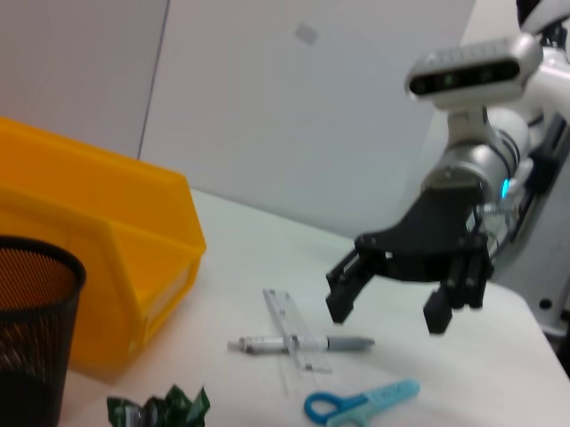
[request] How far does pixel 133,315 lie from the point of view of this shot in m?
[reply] about 0.360 meters
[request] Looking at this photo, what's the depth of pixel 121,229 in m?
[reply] about 0.483 meters
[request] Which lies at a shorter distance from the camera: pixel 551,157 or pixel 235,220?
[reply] pixel 235,220
